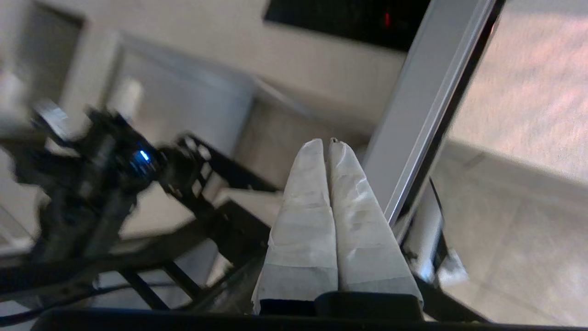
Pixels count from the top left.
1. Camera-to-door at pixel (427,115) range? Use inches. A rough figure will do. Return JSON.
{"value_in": 7}
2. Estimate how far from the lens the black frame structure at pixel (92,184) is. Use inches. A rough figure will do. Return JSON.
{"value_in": 19}
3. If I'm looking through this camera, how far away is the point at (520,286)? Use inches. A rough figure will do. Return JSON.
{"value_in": 40}
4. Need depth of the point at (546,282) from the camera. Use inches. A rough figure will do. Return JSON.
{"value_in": 38}
